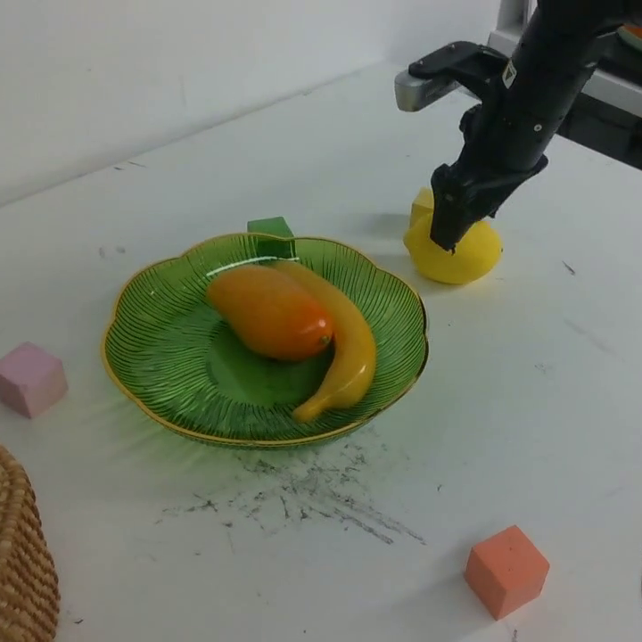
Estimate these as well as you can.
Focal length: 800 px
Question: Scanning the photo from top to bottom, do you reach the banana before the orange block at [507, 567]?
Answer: yes

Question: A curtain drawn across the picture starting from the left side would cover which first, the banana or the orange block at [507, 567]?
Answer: the banana

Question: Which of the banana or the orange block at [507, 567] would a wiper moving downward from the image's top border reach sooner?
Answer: the banana

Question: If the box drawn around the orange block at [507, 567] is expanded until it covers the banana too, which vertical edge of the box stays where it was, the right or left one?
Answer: right

